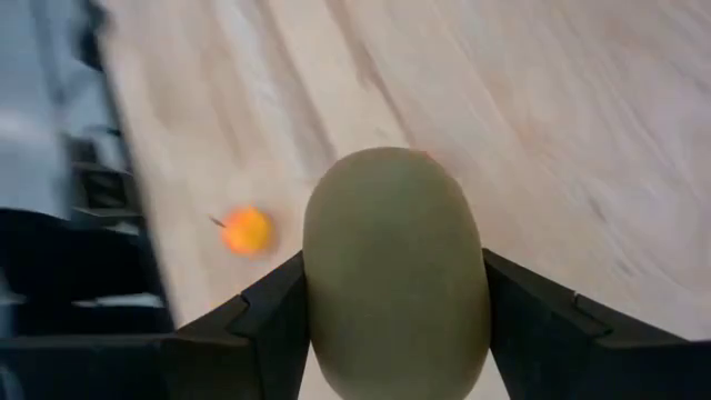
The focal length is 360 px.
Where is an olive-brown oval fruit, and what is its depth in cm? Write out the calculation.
Location: (398, 290)
Endpoints: (307, 283), (484, 268)
Size in pixels = sqrt((484 - 307)^2 + (283 - 268)^2) = 178 px
Actual size ≈ 4.2 cm
Depth = focal length * actual size / size in pixels = 360 * 4.2 / 178 = 8.5 cm
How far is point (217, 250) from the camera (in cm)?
26.4
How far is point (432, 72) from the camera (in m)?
0.20
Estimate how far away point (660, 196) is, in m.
0.15
